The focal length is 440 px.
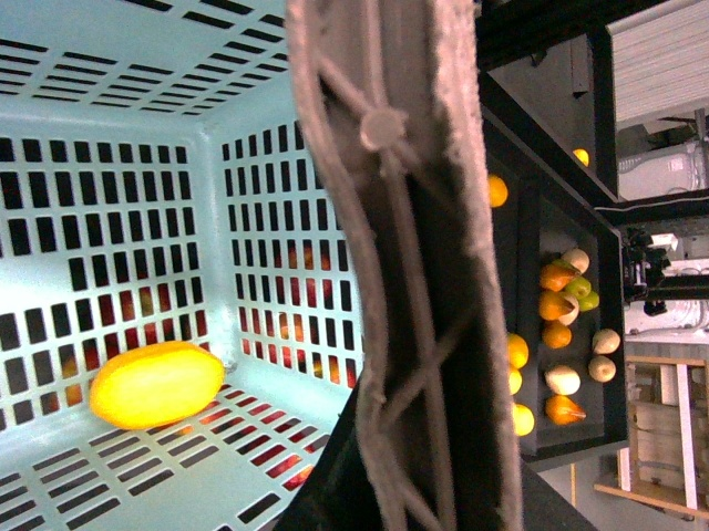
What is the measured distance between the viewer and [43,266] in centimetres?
26.2

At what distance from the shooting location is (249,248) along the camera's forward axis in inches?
12.81

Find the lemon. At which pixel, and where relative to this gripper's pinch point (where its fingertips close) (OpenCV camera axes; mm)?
(156, 383), offset (-133, 49, 175)

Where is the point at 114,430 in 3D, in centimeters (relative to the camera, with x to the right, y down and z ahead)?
(-15.8, 10.5, 28.9)

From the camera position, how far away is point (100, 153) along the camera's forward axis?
28.0cm

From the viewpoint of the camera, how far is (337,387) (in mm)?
297

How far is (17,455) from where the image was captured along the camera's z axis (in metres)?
0.256

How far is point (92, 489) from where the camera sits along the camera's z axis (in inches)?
9.30

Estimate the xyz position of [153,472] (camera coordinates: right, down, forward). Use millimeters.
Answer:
(-114, 115, 249)

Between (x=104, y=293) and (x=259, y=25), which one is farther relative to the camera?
(x=104, y=293)

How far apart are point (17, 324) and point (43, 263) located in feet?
0.124

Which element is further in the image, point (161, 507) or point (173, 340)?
point (173, 340)

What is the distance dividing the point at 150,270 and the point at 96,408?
0.311 ft

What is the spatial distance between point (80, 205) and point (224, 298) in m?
0.118

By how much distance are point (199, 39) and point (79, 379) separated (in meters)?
0.221

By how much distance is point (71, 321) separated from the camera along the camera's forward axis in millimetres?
275

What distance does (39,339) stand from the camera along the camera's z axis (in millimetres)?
265
